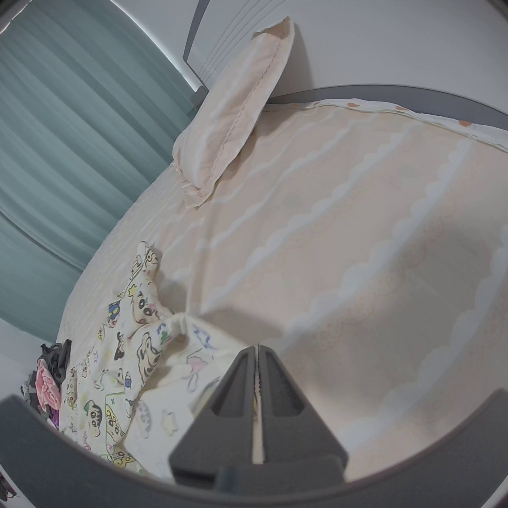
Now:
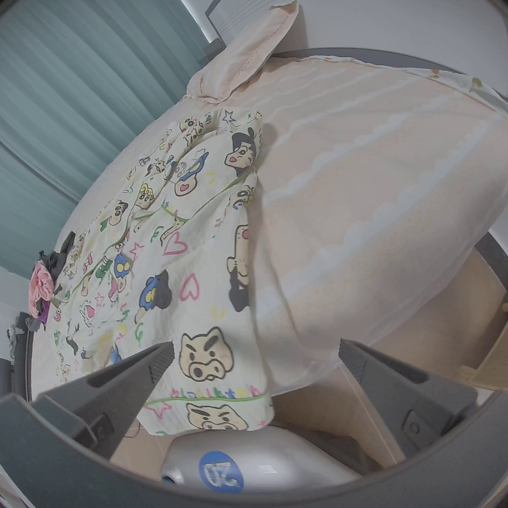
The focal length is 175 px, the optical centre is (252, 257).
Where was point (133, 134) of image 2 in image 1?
[128, 201]
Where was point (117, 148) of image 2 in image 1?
[113, 217]
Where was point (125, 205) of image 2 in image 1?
[102, 411]
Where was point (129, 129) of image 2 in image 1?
[124, 196]
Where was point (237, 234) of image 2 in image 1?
out of view
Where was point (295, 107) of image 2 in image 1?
[344, 313]
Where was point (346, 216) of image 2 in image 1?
out of view
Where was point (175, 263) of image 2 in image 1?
out of view
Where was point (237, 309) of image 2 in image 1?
out of view
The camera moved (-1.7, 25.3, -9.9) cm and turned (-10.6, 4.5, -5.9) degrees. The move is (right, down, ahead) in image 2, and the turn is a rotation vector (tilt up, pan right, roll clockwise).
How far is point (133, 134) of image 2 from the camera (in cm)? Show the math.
Match in image 1: (128, 201)
Lens distortion: too large to triangulate
Depth ≈ 108.9 cm
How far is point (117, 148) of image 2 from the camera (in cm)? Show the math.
Match in image 1: (113, 217)
Lens distortion: too large to triangulate
Depth ≈ 110.4 cm
